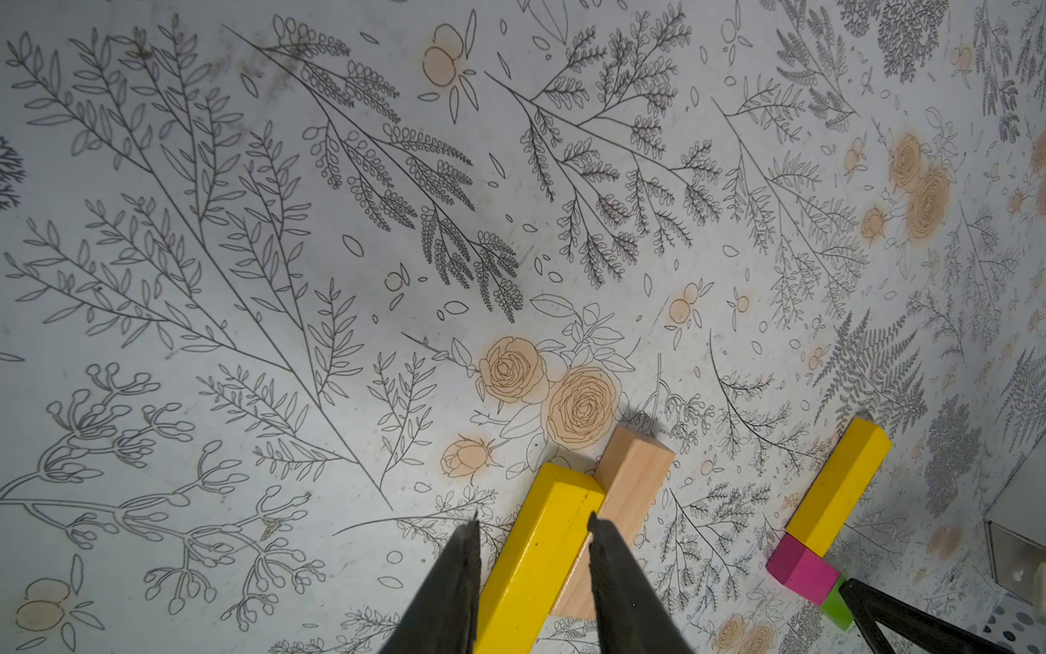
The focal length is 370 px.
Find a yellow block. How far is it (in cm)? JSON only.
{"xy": [564, 496], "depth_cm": 16.2}
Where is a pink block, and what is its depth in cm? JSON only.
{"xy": [797, 566], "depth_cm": 25.0}
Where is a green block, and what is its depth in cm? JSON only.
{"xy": [833, 607], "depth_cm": 28.2}
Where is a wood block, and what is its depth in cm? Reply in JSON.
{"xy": [633, 466], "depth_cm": 17.2}
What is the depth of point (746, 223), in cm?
18.4
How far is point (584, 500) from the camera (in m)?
0.17
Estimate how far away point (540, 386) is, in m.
0.16
